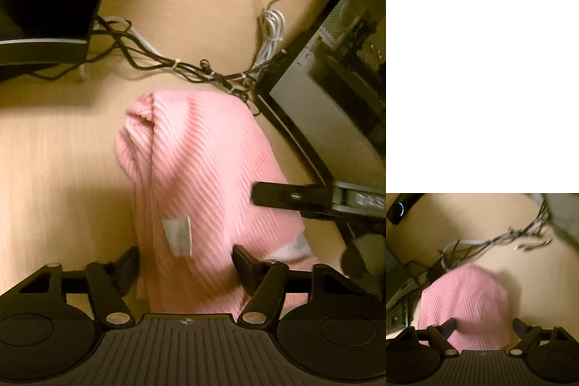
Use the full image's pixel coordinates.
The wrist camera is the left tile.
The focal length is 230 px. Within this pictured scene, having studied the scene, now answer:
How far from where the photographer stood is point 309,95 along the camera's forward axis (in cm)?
36.7

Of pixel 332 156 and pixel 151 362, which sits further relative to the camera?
pixel 332 156

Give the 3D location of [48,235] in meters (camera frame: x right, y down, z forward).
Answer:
(-0.106, 0.031, 0.144)

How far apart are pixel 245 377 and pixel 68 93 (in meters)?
0.30

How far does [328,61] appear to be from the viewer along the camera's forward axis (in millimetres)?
327

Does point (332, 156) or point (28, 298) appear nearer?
point (28, 298)

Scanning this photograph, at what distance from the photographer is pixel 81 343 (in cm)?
4.8

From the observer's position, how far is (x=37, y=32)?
0.09 m

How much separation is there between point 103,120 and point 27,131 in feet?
0.28

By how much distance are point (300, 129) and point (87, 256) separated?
40.3 centimetres

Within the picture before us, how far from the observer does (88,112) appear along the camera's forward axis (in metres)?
0.23

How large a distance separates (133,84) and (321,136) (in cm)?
32.6

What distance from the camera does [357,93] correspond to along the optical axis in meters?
0.30

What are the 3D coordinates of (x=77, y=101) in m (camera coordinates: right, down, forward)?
(-0.135, -0.108, 0.232)

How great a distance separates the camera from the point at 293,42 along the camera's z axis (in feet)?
1.23

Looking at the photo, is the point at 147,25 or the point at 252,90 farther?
the point at 252,90

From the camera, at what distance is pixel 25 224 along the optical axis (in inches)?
5.45
